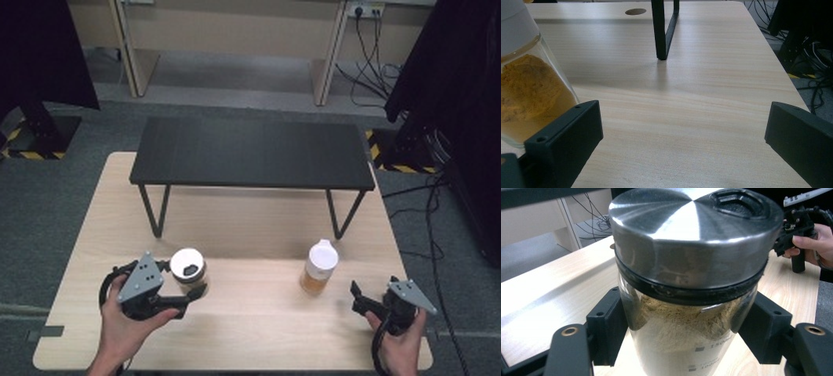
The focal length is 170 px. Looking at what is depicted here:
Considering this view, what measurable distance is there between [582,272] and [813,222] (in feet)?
1.912

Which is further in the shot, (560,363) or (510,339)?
(510,339)

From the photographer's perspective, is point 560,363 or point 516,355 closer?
point 560,363

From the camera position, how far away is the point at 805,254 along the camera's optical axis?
0.418 metres

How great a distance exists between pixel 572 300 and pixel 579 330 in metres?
0.381

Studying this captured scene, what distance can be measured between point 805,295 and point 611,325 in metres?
0.461

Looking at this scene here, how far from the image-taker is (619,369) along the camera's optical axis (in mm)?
266

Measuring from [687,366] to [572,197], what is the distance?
1.757 meters

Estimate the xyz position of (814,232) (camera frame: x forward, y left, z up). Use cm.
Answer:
(36.7, -32.1, 10.9)

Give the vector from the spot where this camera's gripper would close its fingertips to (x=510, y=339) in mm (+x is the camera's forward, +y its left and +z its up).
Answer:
(202, 301, -99)

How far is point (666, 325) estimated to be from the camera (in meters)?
0.064

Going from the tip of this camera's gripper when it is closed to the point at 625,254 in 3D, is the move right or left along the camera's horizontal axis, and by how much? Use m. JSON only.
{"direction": "left", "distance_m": 0.023}

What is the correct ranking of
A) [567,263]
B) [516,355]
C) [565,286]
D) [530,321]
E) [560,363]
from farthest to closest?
[567,263] > [565,286] > [530,321] > [516,355] > [560,363]

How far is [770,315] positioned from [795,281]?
454 millimetres

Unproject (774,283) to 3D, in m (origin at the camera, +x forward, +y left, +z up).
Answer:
(0.424, -0.270, -0.004)

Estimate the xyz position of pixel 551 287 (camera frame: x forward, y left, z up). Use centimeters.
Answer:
(43.7, 29.9, -1.4)

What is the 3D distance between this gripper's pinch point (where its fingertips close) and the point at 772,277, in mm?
424

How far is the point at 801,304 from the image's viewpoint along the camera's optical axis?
14.34 inches

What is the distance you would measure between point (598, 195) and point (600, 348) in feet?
6.030

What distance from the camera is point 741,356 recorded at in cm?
27.8

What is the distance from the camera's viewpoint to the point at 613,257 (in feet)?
1.822

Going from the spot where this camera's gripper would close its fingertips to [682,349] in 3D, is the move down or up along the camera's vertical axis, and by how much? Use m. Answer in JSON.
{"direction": "down", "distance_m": 0.021}

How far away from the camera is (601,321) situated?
0.228 ft

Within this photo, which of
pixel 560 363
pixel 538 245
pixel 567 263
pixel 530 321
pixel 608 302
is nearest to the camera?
pixel 560 363

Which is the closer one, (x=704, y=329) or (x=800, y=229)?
(x=704, y=329)

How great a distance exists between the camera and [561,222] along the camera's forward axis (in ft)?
4.770

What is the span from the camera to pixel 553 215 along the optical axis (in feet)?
4.580
